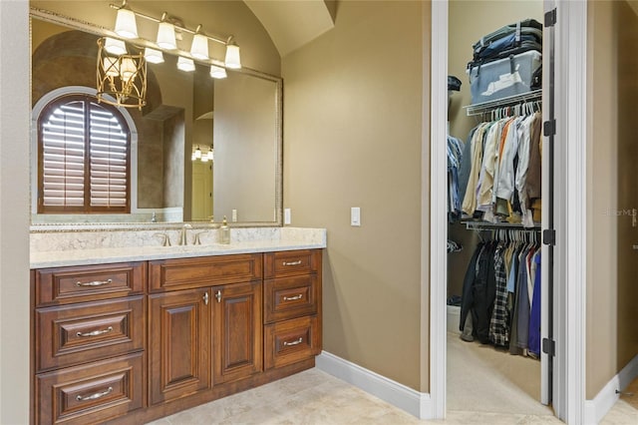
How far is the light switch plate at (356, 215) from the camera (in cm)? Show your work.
Opposite edges: (355, 207), (355, 226)
Real size: about 12.5 cm
Size in pixels = 226 - 207 = 19 px
Focal length: about 390 px
Distance from the camera = focal length * real size / size in pixels = 390 * 12.5 / 19 = 256.6 cm
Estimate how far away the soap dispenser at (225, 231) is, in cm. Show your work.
Opposite edges: (224, 216), (224, 244)
Real size: about 19.5 cm
Size in pixels = 244 - 216 = 28 px
Distance from the camera = focal length * real size / size in pixels = 390 * 19.5 / 28 = 271.6 cm
